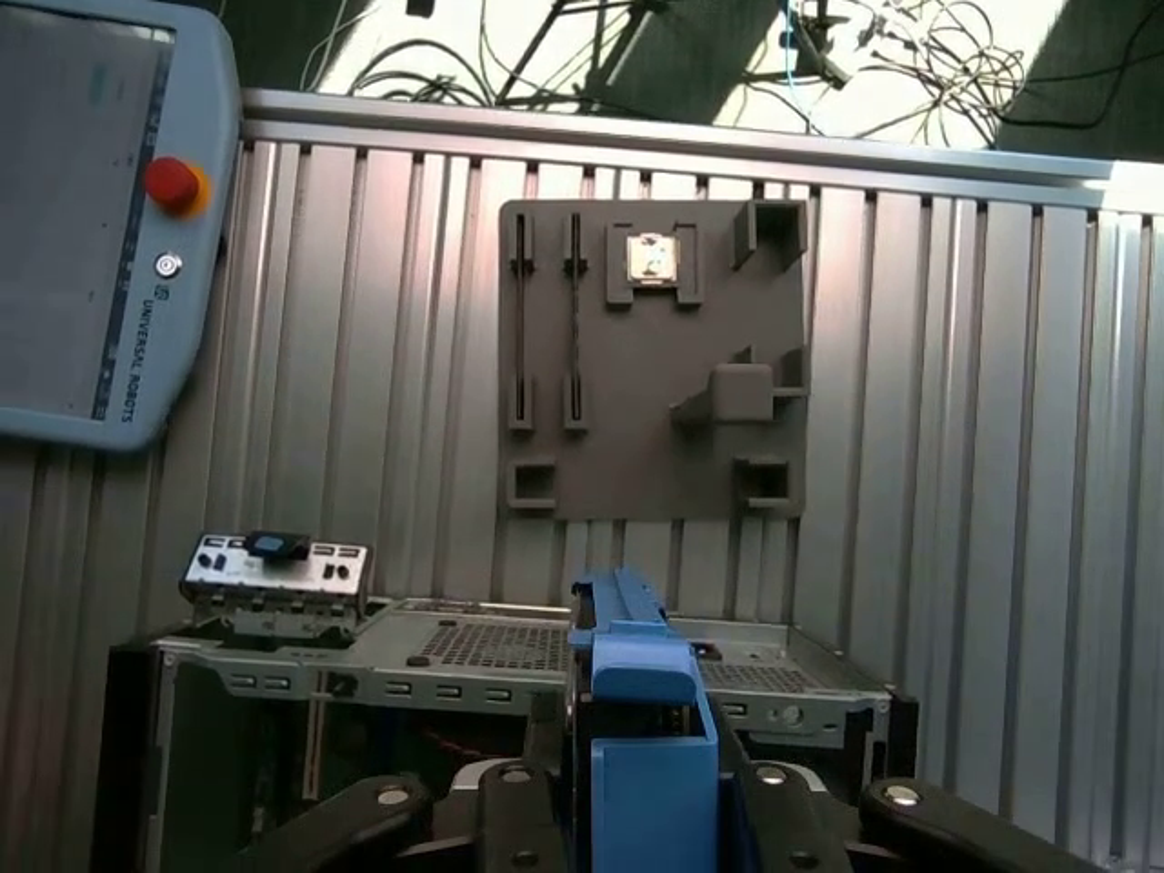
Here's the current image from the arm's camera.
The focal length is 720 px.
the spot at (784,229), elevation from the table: 24 mm.
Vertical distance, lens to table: 494 mm.
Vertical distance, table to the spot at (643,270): 21 mm.
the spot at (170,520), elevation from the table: 0 mm.
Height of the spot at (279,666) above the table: 174 mm.
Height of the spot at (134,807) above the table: 174 mm.
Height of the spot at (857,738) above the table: 169 mm.
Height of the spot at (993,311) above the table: 0 mm.
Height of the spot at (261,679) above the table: 174 mm.
